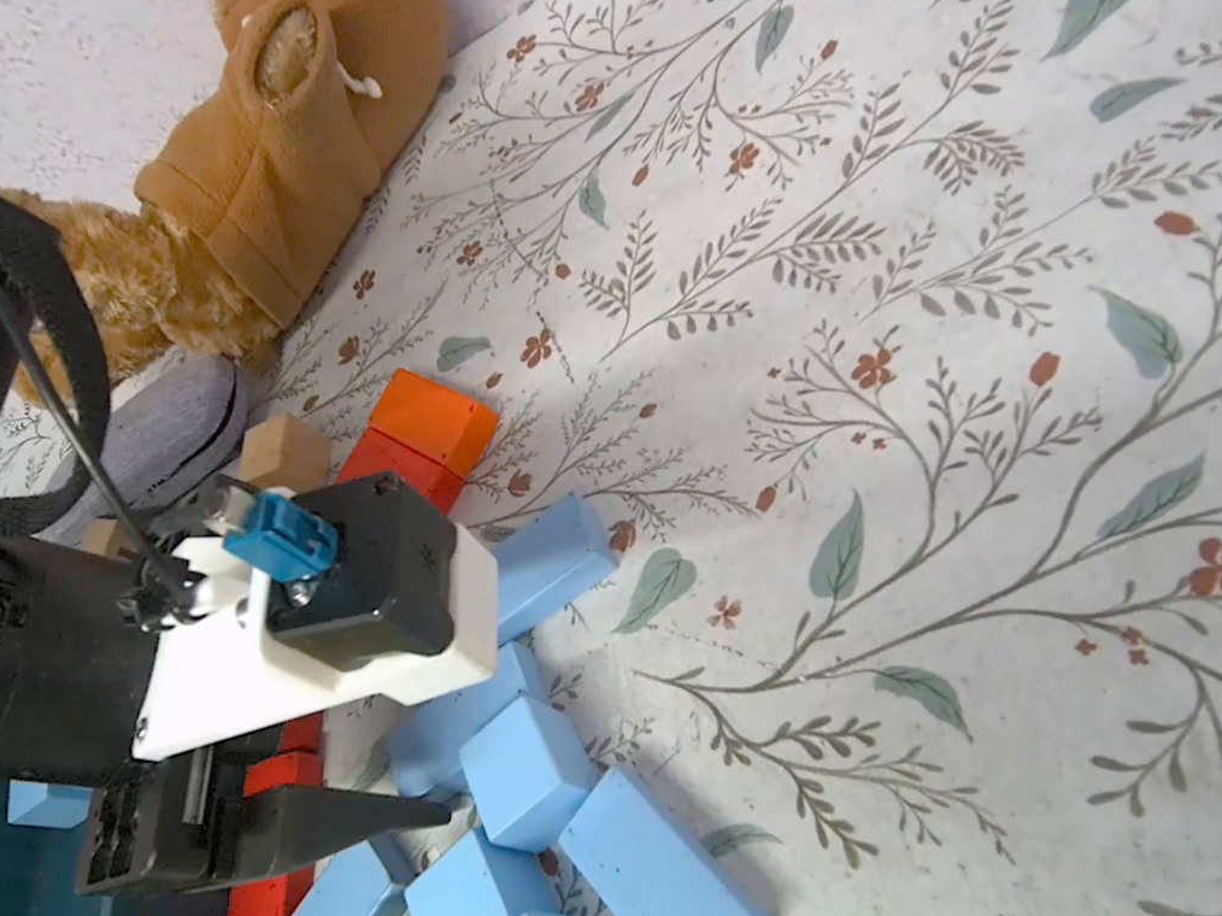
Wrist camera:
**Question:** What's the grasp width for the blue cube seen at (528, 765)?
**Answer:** It's about 3.7 centimeters across.

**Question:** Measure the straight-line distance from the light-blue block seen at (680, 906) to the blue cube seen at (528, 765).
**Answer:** I get 5.7 centimeters.

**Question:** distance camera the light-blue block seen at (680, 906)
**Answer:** About 22.0 centimeters.

